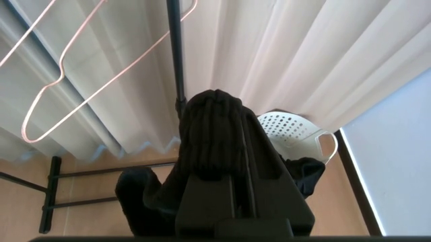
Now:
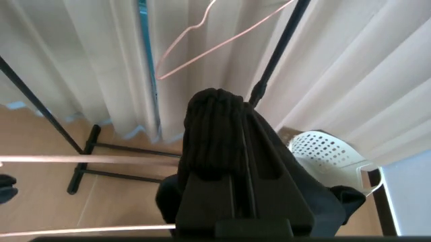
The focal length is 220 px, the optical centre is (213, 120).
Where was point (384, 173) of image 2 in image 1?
[344, 132]
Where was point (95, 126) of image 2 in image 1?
[54, 157]
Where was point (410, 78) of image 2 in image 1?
[334, 50]
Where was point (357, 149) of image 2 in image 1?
[312, 119]
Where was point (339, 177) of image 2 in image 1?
[302, 148]
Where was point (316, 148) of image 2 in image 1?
[277, 126]
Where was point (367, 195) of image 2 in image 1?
[326, 162]
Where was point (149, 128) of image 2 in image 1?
[108, 145]
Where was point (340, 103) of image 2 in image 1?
[280, 84]
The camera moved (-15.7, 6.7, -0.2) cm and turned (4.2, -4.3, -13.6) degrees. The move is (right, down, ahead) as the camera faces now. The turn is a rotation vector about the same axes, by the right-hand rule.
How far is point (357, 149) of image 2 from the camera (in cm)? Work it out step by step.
Same point in image 1: (312, 119)
Lens distortion: small
Without the rotation = (312, 119) rotated by (-4.2, 4.3, 13.6) degrees = (329, 162)
Parallax in x = 329 - 357 = -28 px
Pixels from centre = 329 - 213 = 116 px
Depth = (focal length · move right - pixels from centre · move ahead) / parallax = (220 · (-15.7) - 116 · (-0.2)) / (-28) = (-3454 - (-23.2)) / (-28) = -3430.8 / (-28) = 122.5 cm
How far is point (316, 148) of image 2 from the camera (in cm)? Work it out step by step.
Same point in image 1: (277, 126)
Lens distortion: small
Without the rotation = (277, 126) rotated by (-4.2, 4.3, 13.6) degrees = (290, 160)
Parallax in x = 290 - 316 = -26 px
Pixels from centre = 290 - 213 = 77 px
Depth = (focal length · move right - pixels from centre · move ahead) / parallax = (220 · (-15.7) - 77 · (-0.2)) / (-26) = (-3454 - (-15.4)) / (-26) = -3438.6 / (-26) = 132.3 cm
